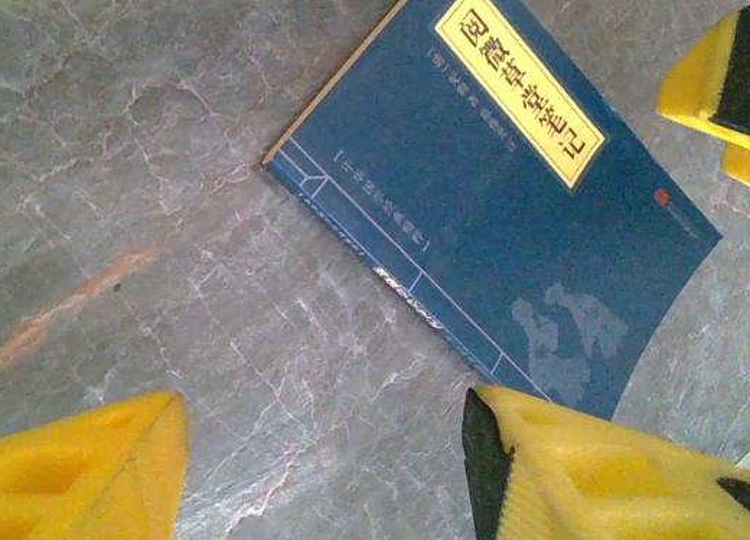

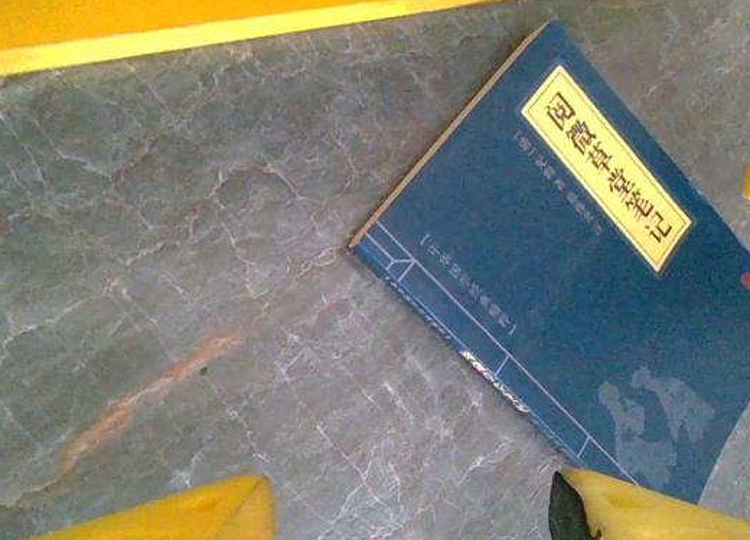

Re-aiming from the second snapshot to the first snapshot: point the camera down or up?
Down
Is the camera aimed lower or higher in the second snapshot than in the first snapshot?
Higher
